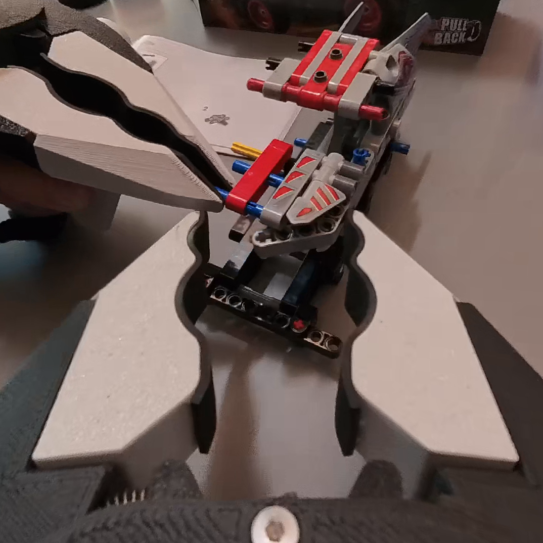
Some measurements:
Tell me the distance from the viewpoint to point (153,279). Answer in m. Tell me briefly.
Along the camera's viewing axis, point (153,279) is 0.098 m out.
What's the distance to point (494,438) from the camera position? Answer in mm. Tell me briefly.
The estimated depth of point (494,438) from the camera is 65 mm.
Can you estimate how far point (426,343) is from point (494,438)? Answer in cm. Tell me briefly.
A string stretched from point (494,438) to point (426,343) would measure 2.1 cm.
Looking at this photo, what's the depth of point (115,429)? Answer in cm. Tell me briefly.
In camera coordinates, point (115,429) has a depth of 6.7 cm.
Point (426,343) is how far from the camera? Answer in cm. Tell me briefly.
The range from the camera to point (426,343) is 8.2 cm.
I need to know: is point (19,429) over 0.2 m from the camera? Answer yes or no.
No.
